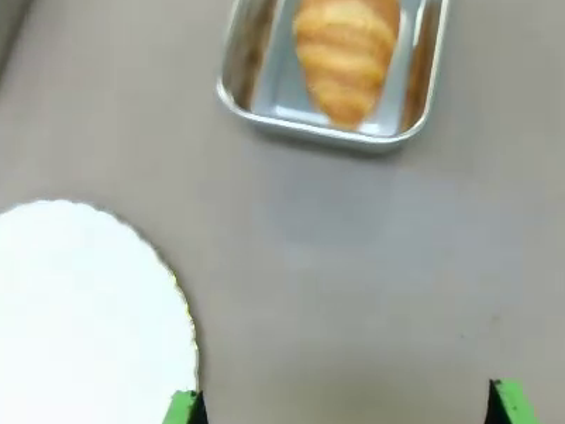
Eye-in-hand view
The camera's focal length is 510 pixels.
In this image, is pixel (393, 271) over 20 centimeters away from the camera? Answer: Yep
Need depth of the container located at (245, 75) from the camera. Reply in plain English. Answer: The distance from the camera to the container located at (245, 75) is 33.3 centimeters.
Measure how far the container located at (245, 75) and the plate located at (66, 333) are from each other. Reply in plain English. Answer: Straight-line distance, the container located at (245, 75) to the plate located at (66, 333): 21.6 centimeters.
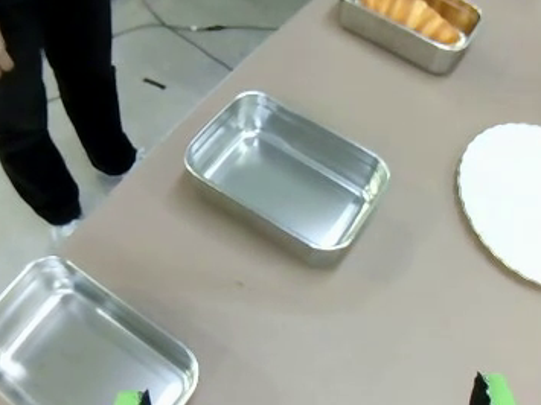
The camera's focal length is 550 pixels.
In this image, is pixel (185, 277) over 30 centimeters away from the camera? Answer: Yep
Need depth of the table located at (393, 382) from the camera. Reply in plain English. Answer: The distance from the camera to the table located at (393, 382) is 48.2 centimeters.
Measure how far the container located at (412, 17) and the table located at (393, 382) are from each other. Reply in plain English. Answer: Straight-line distance, the container located at (412, 17) to the table located at (393, 382): 49.8 centimeters.
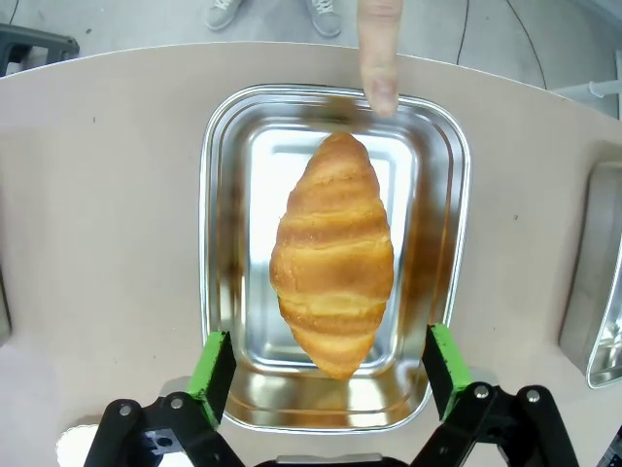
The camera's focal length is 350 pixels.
In this image, is the container located at (225, 253) over 30 centimeters away from the camera? Answer: Nope
Need depth of pixel (245, 269) from the camera. Reply in plain English. Answer: The distance from the camera to pixel (245, 269) is 21.9 centimeters.
Measure how far pixel (88, 233) and the container located at (225, 253) are from each other. Reply in plain English. Answer: Straight-line distance, pixel (88, 233) to the container located at (225, 253): 11.1 centimeters.
